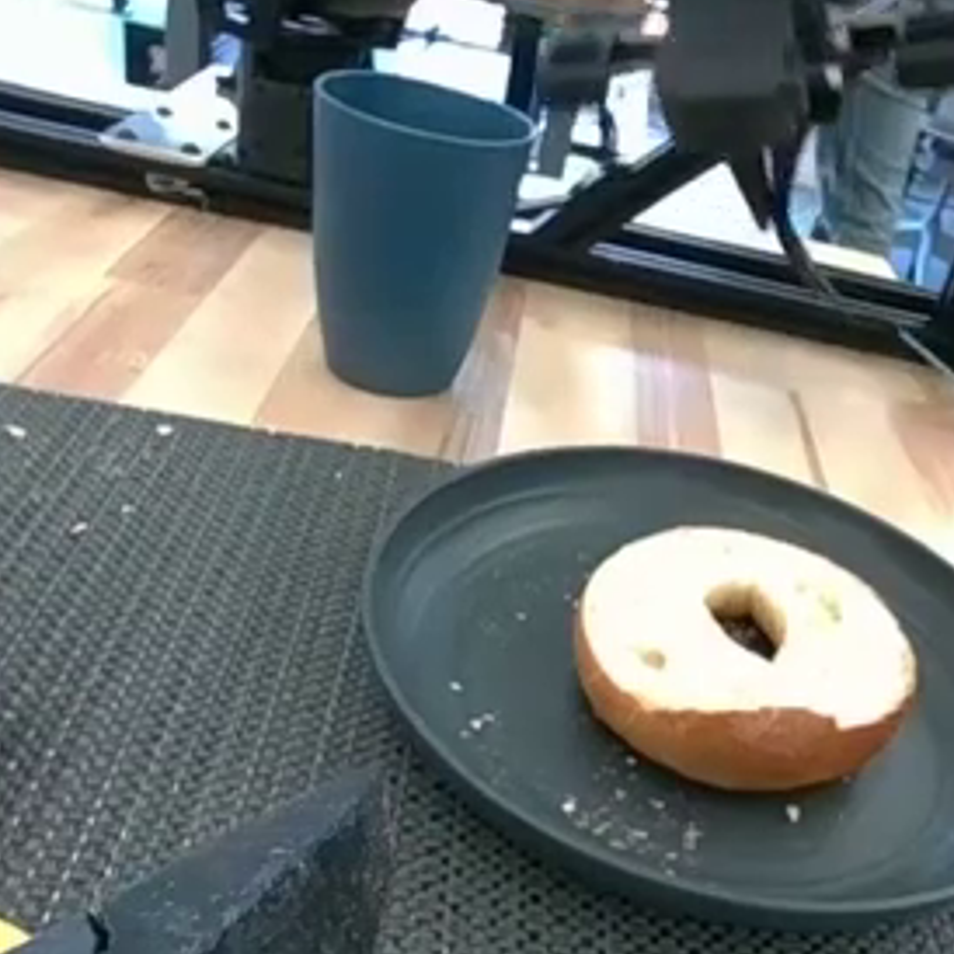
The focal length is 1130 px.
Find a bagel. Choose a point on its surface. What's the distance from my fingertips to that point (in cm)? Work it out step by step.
Where the fingertips would meet: pixel (735, 821), depth ≈ 11.0 cm
Bagel: pixel (764, 712), depth ≈ 27.5 cm
Ahead = object depth − fingertip depth = 27.5 − 11.0 = 16.5 cm
Right of the fingertips ≈ 2.2 cm
Down from the fingertips ≈ 0.2 cm
Total distance = √(ahead² + right² + down²) = √(16.5² + 2.2² + 0.2²) = 16.6 cm
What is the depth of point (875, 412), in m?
0.542
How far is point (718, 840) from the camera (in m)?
0.275
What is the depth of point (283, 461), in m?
0.383
